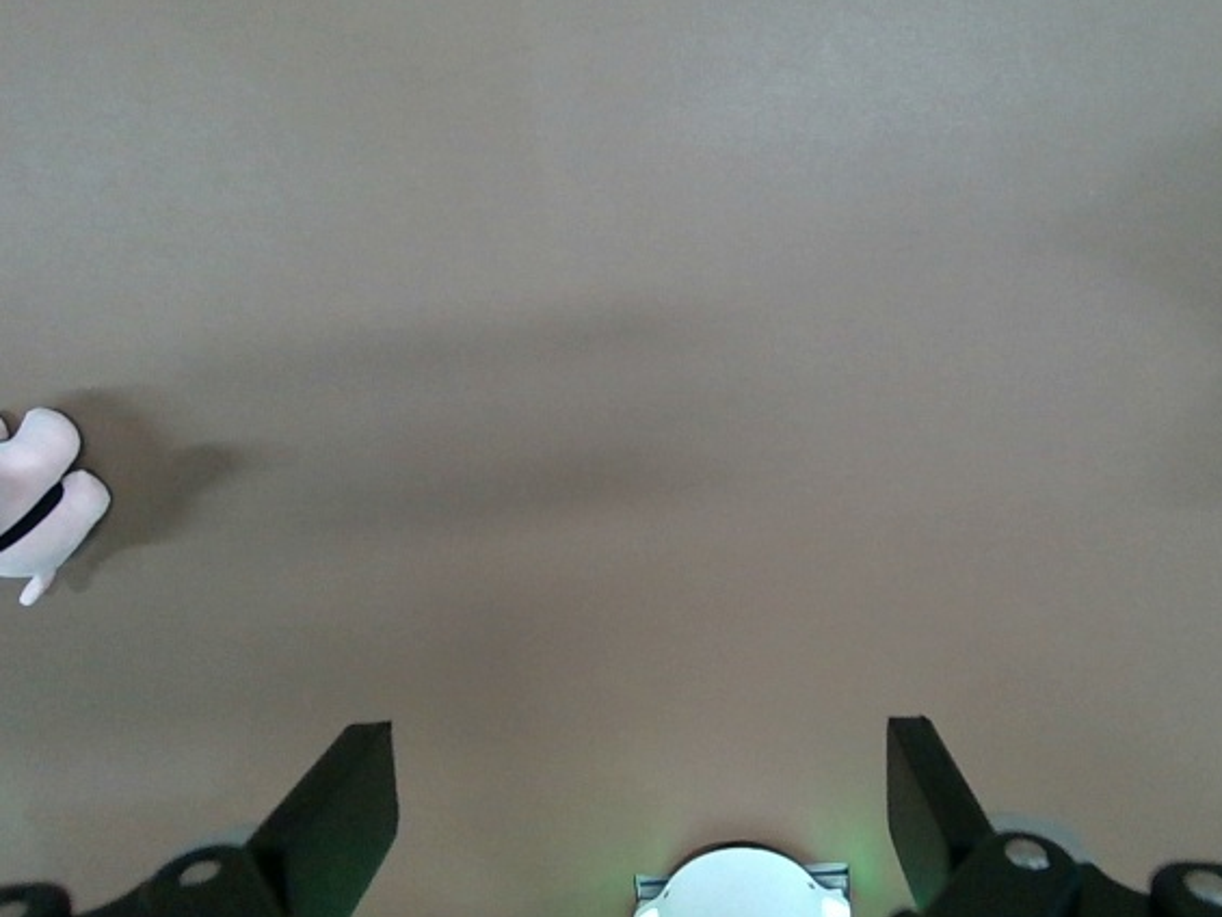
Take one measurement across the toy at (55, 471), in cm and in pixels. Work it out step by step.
Real span ≈ 12.3 cm
Opposite edges: (55, 412), (55, 574)
Apparent span = 574 − 412 = 162 px
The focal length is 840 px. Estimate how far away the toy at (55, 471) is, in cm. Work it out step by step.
Distance from the camera = focal length × real span / apparent span = 840 × 12.3 / 162 = 63.8 cm
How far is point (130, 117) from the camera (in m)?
0.561
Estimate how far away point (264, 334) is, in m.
0.600
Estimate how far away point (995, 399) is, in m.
0.602
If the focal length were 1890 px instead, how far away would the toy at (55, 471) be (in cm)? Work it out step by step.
Distance from the camera = focal length × real span / apparent span = 1890 × 12.3 / 162 = 143.5 cm
